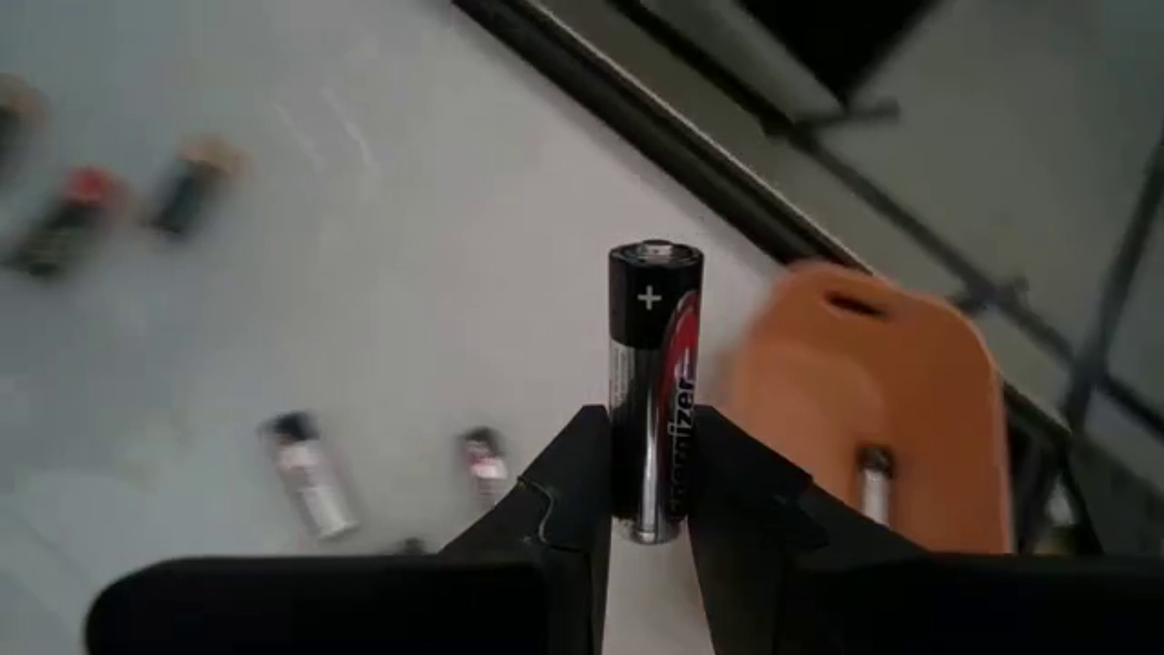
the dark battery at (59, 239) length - 4.7 cm
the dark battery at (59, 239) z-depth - 22.4 cm
